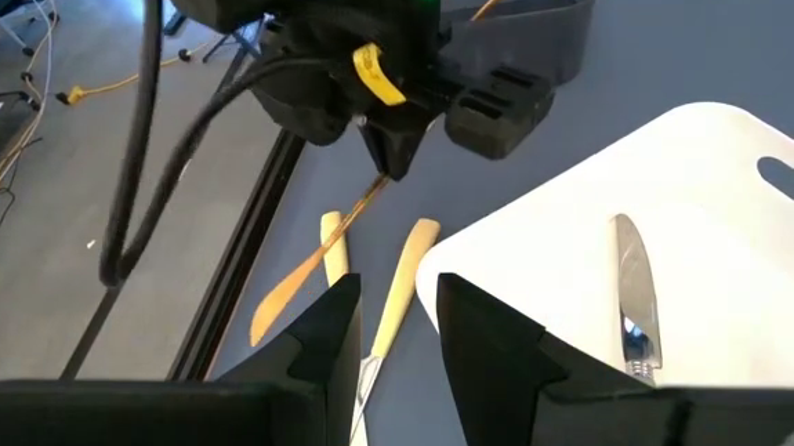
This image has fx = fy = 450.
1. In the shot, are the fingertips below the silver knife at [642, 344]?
No.
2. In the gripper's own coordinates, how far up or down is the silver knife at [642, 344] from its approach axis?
It's 3.8 inches down.
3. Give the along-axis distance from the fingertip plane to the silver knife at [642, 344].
Around 4.3 inches forward.
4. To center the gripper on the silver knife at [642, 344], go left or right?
Right, that's it.
